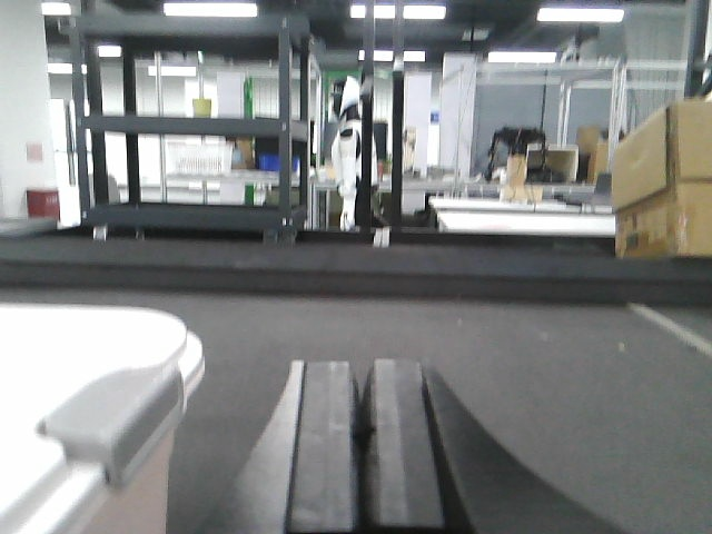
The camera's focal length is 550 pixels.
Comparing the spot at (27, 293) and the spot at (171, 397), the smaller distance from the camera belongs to the spot at (171, 397).
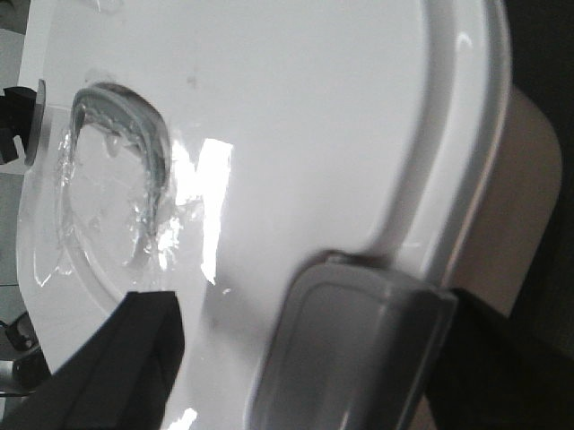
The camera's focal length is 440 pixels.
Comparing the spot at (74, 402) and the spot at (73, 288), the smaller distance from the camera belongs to the spot at (74, 402).
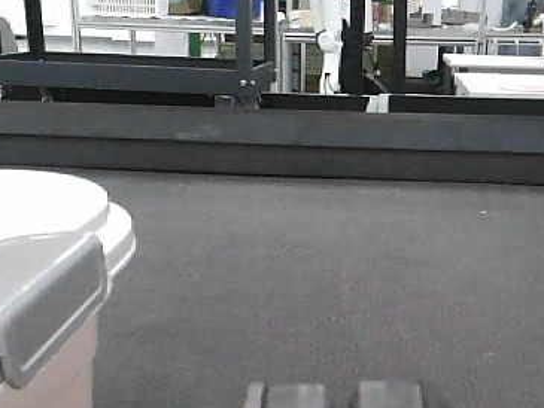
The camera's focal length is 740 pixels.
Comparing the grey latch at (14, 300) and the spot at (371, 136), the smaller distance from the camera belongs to the grey latch at (14, 300).
